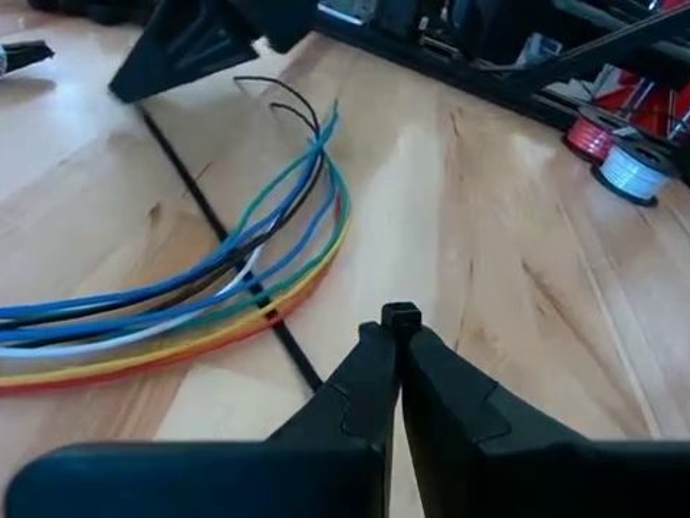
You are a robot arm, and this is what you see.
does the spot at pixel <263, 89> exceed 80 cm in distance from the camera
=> no
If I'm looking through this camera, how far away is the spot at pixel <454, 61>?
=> Looks like 51.7 cm.
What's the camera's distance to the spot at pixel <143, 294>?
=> Somewhere near 16.9 cm.
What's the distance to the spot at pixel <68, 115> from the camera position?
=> Roughly 24.4 cm from the viewpoint.
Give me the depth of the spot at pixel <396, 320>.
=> The depth is 10.3 cm.
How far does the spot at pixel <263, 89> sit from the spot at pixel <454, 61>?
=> I get 26.5 cm.
